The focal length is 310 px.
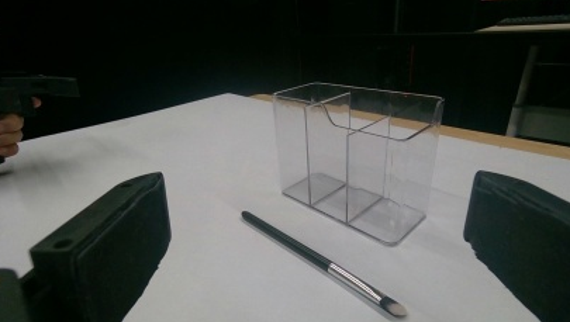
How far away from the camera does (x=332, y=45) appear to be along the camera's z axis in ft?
4.81

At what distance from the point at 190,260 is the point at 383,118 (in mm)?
190

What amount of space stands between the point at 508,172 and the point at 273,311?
286 millimetres

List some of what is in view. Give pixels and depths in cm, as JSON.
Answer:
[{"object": "brush", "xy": [314, 258], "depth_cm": 21.7}, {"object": "empty organizer", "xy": [356, 158], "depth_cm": 22.0}]

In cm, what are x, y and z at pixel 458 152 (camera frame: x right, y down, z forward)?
(21.1, -1.0, 36.9)

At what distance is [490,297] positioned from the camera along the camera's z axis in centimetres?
18.2

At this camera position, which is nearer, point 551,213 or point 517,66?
point 551,213

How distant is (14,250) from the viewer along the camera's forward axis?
25.8cm

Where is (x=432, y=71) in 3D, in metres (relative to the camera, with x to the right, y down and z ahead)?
(0.765, -0.466, 1.569)

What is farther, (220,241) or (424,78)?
(424,78)

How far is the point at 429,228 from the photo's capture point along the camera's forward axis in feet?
0.80

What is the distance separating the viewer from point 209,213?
28.8 cm

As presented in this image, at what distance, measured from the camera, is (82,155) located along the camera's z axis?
1.482 feet

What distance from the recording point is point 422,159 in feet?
0.70

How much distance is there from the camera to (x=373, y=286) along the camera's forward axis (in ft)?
0.65

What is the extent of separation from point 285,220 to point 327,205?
0.128ft

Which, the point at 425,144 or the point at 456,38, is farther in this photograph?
the point at 456,38

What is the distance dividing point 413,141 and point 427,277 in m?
0.09
